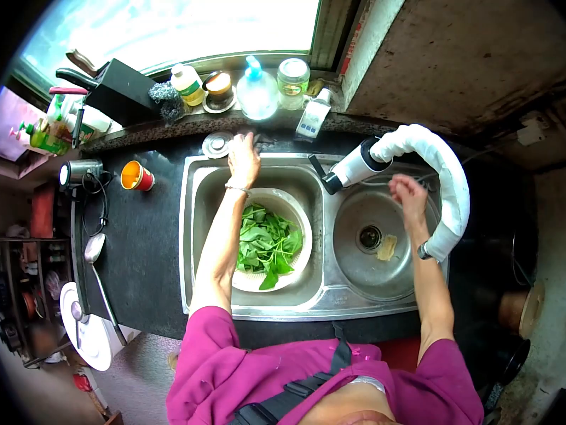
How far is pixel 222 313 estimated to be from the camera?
0.267 metres

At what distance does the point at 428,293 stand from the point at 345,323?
22.4 centimetres

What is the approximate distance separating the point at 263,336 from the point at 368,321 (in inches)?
10.77

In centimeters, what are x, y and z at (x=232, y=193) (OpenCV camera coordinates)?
(-9.8, -3.6, 41.2)

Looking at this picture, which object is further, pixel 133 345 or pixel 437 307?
pixel 133 345

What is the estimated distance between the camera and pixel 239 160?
1.433 ft

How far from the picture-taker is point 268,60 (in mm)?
439

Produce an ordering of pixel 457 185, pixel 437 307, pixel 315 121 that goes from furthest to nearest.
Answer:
pixel 315 121
pixel 437 307
pixel 457 185

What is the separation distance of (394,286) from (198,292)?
0.540 meters

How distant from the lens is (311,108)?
0.453 m

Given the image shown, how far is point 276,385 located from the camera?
0.194 meters

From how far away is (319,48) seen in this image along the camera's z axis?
1.166ft

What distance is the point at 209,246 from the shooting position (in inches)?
14.40

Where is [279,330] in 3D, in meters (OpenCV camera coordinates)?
(-0.015, 0.292, 0.481)

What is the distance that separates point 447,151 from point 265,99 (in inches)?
14.94

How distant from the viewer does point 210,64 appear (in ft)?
1.349

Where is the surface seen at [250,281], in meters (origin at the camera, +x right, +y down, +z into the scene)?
(-0.097, 0.198, 0.603)

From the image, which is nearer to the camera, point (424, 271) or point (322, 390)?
point (322, 390)

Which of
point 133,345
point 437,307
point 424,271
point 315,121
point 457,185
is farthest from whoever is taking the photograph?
point 133,345

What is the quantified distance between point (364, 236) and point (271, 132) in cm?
47.2

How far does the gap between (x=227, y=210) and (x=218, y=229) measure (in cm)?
3.9

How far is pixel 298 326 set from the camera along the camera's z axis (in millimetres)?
480
